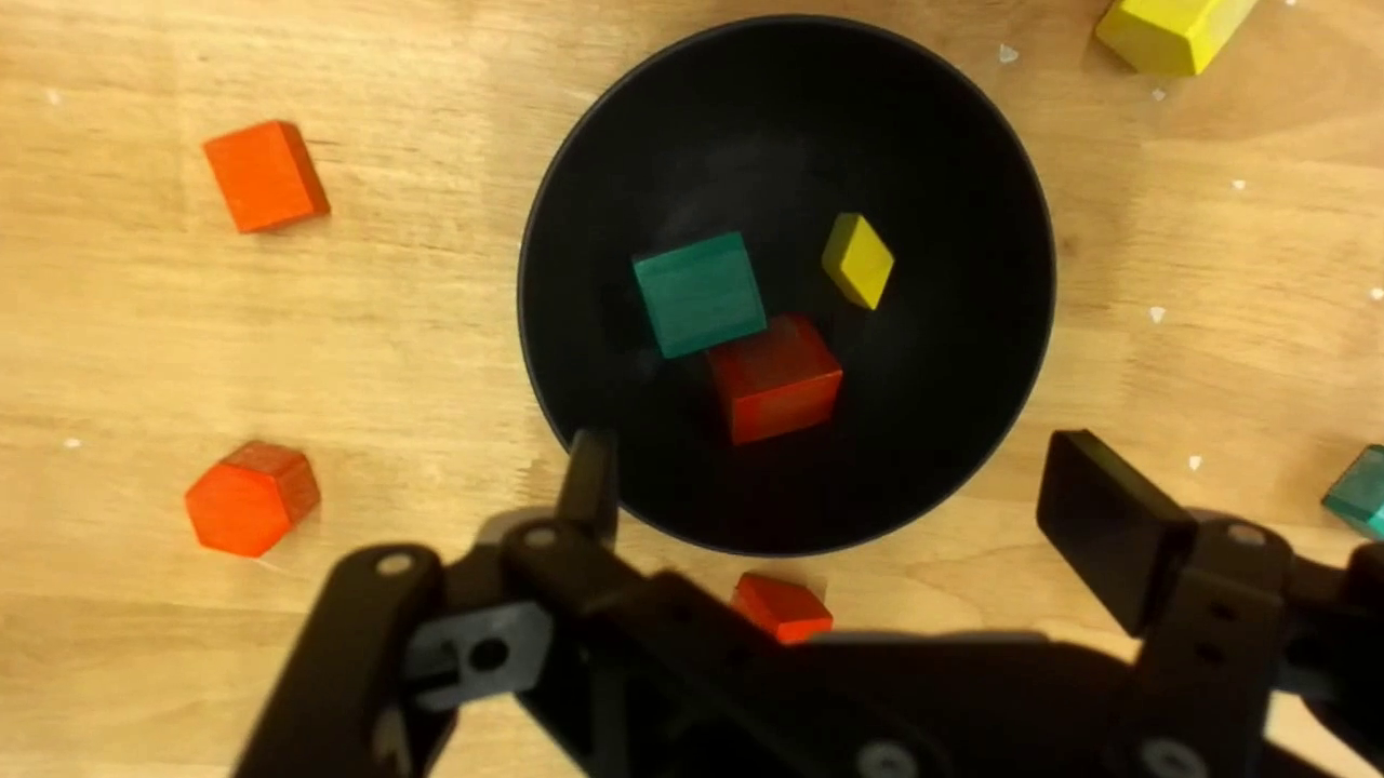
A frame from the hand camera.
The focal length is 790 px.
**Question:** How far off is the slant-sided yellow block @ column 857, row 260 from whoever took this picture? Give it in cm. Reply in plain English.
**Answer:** About 28.6 cm from the camera.

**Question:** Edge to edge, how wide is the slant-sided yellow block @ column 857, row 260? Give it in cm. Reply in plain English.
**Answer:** Best guess: 2.5 cm.

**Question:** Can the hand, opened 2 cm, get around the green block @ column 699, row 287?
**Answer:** No.

